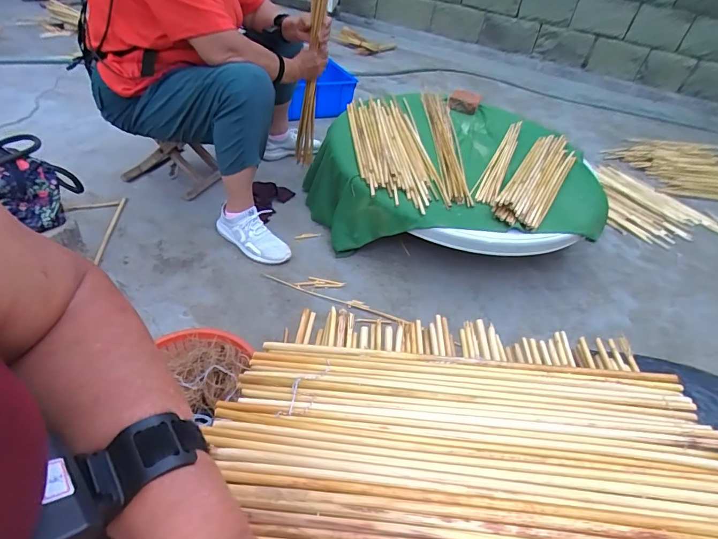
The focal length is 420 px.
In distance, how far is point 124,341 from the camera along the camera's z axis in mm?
277

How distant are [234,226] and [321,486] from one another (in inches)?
38.78

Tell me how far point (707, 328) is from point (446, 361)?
52.42 inches

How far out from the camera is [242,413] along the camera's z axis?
0.363 m

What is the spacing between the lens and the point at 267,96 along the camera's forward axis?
40.64 inches

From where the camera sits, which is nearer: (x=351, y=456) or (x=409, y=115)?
(x=351, y=456)

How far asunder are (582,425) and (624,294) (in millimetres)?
1195

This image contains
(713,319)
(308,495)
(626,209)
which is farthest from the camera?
(626,209)

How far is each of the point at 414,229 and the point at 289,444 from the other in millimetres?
860

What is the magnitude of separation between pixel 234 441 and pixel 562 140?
160.9 centimetres

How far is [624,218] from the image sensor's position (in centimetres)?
174.3

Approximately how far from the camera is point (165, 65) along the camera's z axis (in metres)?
1.079

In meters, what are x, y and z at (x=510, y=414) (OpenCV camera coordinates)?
(0.138, 0.132, 0.380)

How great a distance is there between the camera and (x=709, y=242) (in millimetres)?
1742

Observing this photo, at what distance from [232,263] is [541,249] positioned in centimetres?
87.4

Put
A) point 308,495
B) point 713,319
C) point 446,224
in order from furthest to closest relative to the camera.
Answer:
1. point 713,319
2. point 446,224
3. point 308,495

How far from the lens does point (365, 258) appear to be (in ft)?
4.238

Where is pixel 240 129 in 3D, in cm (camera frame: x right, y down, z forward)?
(-29.5, -35.0, 104.1)

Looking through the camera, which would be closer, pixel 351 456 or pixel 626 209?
pixel 351 456

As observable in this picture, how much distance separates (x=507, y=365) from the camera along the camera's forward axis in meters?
0.422

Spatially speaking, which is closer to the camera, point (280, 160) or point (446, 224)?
point (446, 224)

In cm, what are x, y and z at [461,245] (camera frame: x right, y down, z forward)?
(27.9, -6.5, 113.2)

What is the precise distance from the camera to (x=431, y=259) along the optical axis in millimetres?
1325
